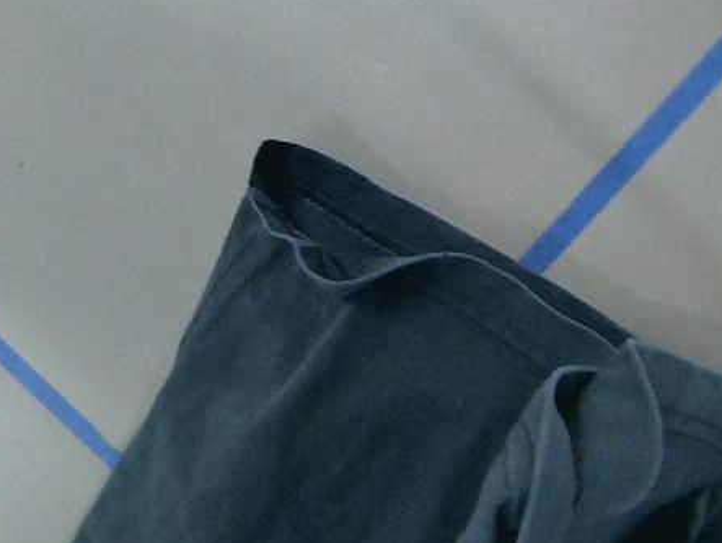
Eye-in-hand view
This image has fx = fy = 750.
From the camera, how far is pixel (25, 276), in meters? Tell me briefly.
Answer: The camera is separated from pixel (25, 276) by 0.335 m.
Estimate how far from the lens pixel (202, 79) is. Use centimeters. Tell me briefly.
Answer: Pixel (202, 79) appears at a camera distance of 29.9 cm.
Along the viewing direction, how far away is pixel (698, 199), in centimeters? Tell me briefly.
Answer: In this image, the depth of pixel (698, 199) is roughly 25.4 cm.
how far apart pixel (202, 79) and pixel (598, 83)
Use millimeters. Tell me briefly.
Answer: The real-world distance between pixel (202, 79) and pixel (598, 83) is approximately 151 mm.
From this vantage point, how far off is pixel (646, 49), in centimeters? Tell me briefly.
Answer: The depth of pixel (646, 49) is 25.1 cm.
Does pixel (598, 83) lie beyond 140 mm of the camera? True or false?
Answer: True.
